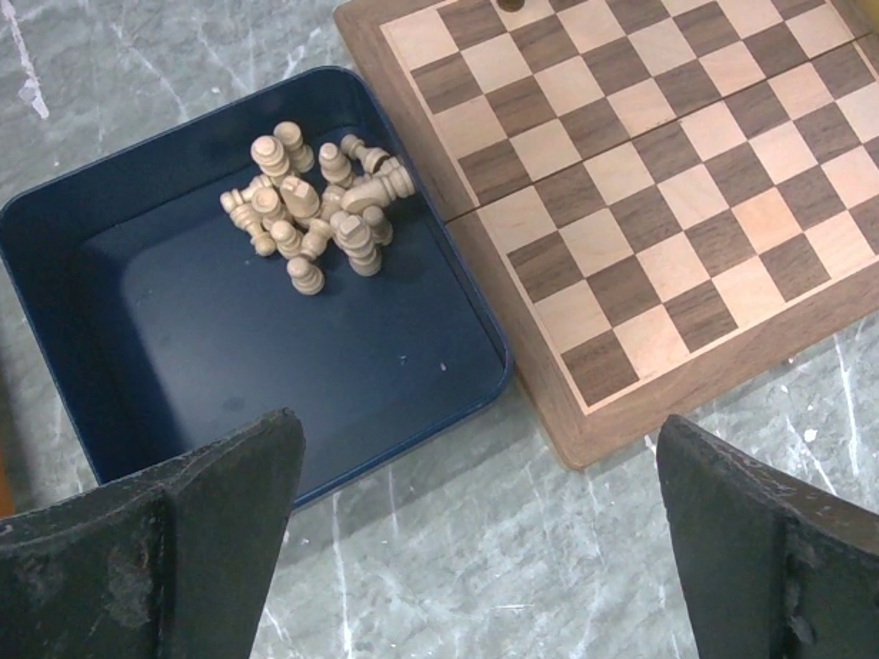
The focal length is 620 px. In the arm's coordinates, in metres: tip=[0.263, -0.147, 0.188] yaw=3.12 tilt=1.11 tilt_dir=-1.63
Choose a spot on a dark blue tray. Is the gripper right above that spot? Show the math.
Dark blue tray: at (186, 343)
Spot straight below the gripper: (465, 456)
Gap right in the picture: about -0.150 m
Gap up in the picture: about 0.056 m
Picture right, in the arm's axes = (cos(yaw), sin(yaw)) = (cos(3.12), sin(3.12)) = (-1.000, 0.022)
Picture up, in the arm's axes = (-sin(yaw), cos(yaw)) = (-0.022, -1.000)
Move = gap right * picture right + gap up * picture up = -0.150 * (-1.000, 0.022) + 0.056 * (-0.022, -1.000) = (0.149, -0.059) m
Goal = tip + move = (0.263, -0.147) + (0.149, -0.059) = (0.412, -0.206) m
Length of the move = sqrt(0.149^2 + (-0.059)^2) = 0.160 m
Lined up (within 0.02 m)? 0.160 >= 0.02, so no
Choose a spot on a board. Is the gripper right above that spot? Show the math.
Board: at (695, 172)
Spot straight below the gripper: (465, 456)
Gap right in the picture: about 0.122 m
Gap up in the picture: about 0.155 m
Picture right, in the arm's axes = (cos(yaw), sin(yaw)) = (cos(3.12), sin(3.12)) = (-1.000, 0.022)
Picture up, in the arm's axes = (-sin(yaw), cos(yaw)) = (-0.022, -1.000)
Move = gap right * picture right + gap up * picture up = 0.122 * (-1.000, 0.022) + 0.155 * (-0.022, -1.000) = (-0.125, -0.152) m
Goal = tip + move = (0.263, -0.147) + (-0.125, -0.152) = (0.138, -0.299) m
Length of the move = sqrt((-0.125)^2 + (-0.152)^2) = 0.197 m
Lined up (within 0.02 m)? 0.197 >= 0.02, so no
